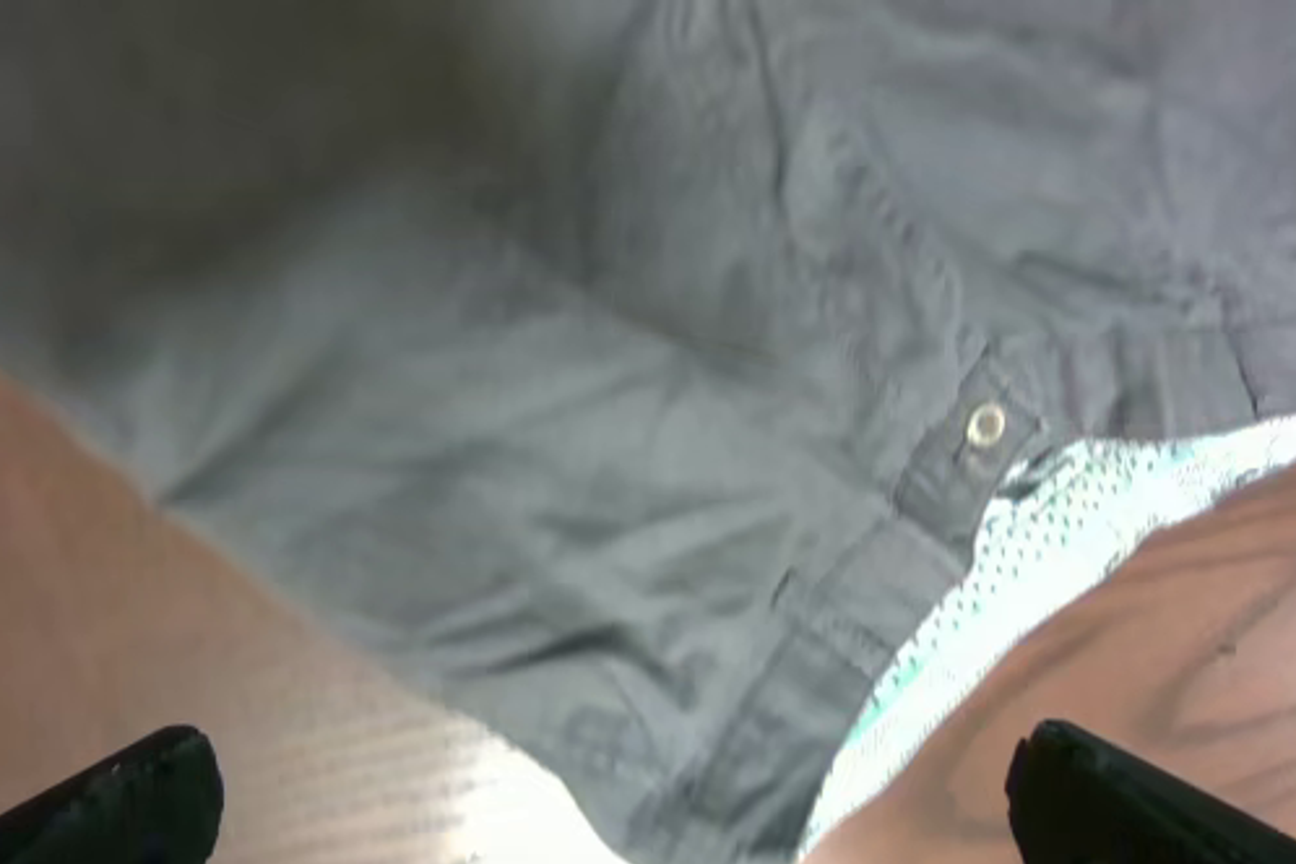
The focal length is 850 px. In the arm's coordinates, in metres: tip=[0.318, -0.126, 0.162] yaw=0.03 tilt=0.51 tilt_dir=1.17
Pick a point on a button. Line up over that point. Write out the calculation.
Button: pixel (985, 430)
Where the gripper would land: (491, 578)
Error right in the image: about 0.171 m
Error up in the image: about 0.049 m
Image right, in the arm's axes = (cos(yaw), sin(yaw)) = (cos(0.03), sin(0.03)) = (1.000, 0.030)
Image up, in the arm's axes = (-sin(yaw), cos(yaw)) = (-0.030, 1.000)
Move = error right * image right + error up * image up = 0.171 * (1.000, 0.030) + 0.049 * (-0.030, 1.000) = (0.170, 0.054) m
New position = tip + move = (0.318, -0.126) + (0.170, 0.054) = (0.488, -0.072) m
Distance to move = sqrt(0.170^2 + 0.054^2) = 0.178 m
Lined up before moving (within 0.02 m)? 0.178 >= 0.02, so no
